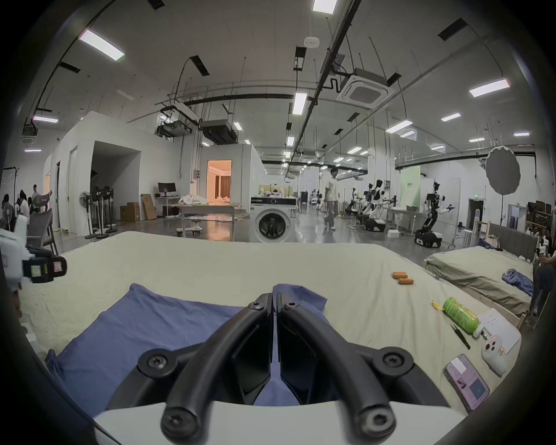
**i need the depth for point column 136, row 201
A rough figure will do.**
I'd estimate 161 in.

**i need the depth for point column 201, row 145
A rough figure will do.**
I'd estimate 250 in.

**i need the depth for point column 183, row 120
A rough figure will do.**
I'd estimate 204 in.

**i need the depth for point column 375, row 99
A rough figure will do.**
I'd estimate 101 in.

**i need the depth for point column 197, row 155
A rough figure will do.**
I'd estimate 245 in.

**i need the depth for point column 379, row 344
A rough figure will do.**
I'd estimate 10 in.

